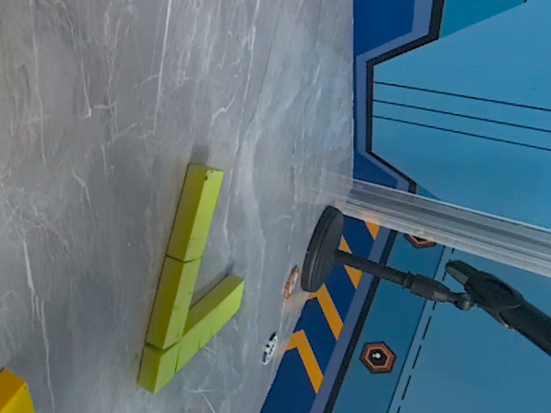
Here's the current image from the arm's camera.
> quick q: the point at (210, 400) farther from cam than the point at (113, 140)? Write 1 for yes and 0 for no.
1
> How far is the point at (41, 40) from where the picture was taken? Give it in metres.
0.217
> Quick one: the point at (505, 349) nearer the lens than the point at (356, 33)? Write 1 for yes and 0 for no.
0
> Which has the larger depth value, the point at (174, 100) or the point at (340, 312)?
point at (340, 312)
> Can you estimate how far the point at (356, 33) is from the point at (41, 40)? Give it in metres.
0.558
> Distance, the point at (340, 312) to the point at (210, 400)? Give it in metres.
0.412
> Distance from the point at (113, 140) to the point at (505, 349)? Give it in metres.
0.774
